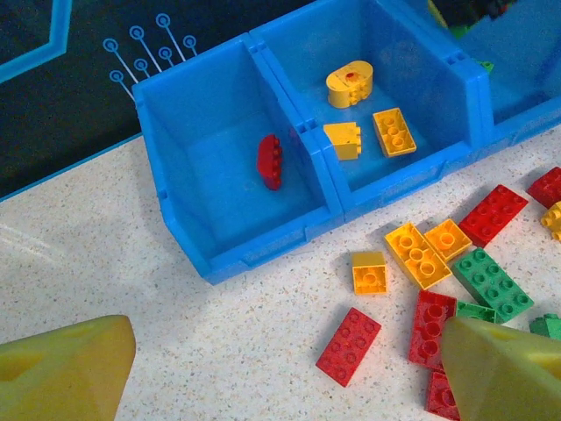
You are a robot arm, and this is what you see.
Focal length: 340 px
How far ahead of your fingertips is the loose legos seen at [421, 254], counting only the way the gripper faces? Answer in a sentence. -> Measured along the approach axis, the fingertips are short of the loose legos seen at [421, 254] by 8.3 inches.
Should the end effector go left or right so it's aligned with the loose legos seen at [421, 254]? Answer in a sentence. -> In this image, the loose legos seen at [421, 254] sits on the gripper's right.
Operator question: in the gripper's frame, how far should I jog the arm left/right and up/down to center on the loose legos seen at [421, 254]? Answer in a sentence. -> In the end effector's frame, pointing the fingers straight at the loose legos seen at [421, 254] calls for a shift of 5.2 inches to the right and 4.6 inches down.
